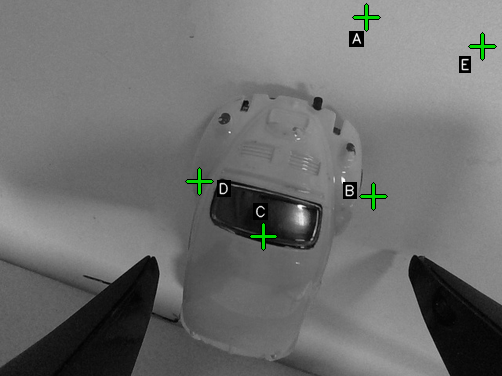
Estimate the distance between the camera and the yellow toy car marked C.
Its depth is about 2.9 inches.
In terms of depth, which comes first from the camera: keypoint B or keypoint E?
Keypoint E is in front.
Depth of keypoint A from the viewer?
3.1 inches, roughly.
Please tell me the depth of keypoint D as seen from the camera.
3.4 inches, roughly.
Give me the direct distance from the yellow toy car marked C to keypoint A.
I get 2.4 inches.
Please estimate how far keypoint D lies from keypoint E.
About 3.2 inches, straight-line.
